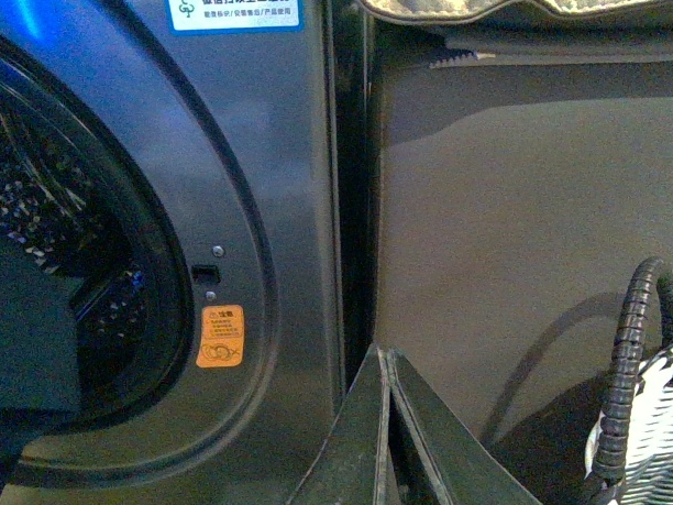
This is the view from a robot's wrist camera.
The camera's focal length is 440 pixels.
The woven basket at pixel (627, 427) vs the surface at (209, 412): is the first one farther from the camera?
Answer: no
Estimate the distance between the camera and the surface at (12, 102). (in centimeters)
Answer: Approximately 25.0 centimeters.
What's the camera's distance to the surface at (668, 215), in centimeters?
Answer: That's 28.9 centimeters.
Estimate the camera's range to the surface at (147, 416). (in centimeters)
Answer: About 38.6 centimeters.
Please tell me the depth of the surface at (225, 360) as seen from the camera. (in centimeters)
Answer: 34.2 centimeters, roughly.
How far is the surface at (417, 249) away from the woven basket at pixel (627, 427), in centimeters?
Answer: The distance is about 16.1 centimeters.
